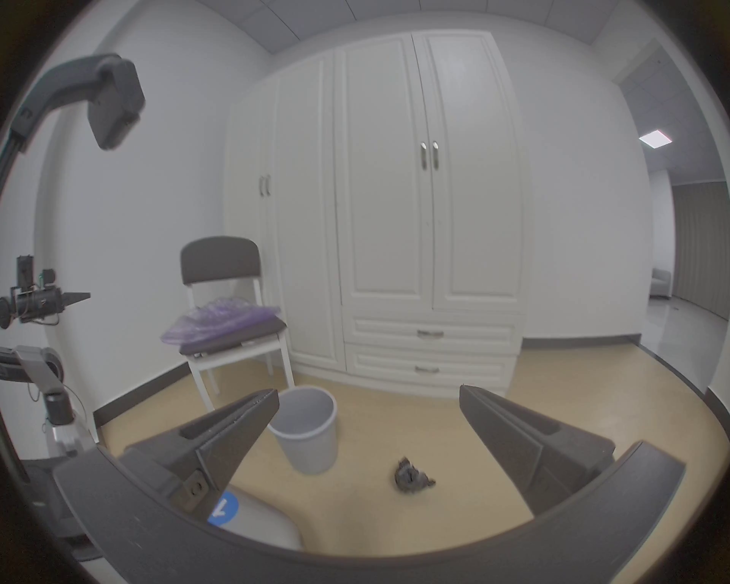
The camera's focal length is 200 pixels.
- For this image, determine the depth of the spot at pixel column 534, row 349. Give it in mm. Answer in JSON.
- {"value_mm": 1136}
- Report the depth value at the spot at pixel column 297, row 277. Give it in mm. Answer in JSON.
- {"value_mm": 938}
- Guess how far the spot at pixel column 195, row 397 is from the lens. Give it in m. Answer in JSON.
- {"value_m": 0.781}
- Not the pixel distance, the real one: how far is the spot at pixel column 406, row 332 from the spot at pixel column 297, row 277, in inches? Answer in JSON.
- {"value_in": 22.7}
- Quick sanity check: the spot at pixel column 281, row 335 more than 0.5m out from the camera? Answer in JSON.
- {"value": true}
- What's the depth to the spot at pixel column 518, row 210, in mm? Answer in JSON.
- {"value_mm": 587}
